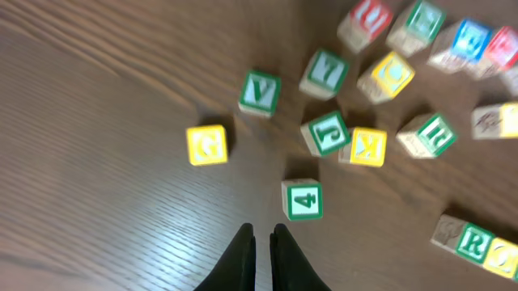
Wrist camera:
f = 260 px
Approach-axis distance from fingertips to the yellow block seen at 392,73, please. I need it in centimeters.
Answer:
16.3 cm in the pointing direction.
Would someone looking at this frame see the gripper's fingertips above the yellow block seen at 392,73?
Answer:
No.
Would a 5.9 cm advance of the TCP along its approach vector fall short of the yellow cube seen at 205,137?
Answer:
yes
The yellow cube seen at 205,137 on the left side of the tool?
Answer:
yes
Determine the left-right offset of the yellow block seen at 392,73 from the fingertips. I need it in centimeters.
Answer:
11.6 cm to the right, roughly.
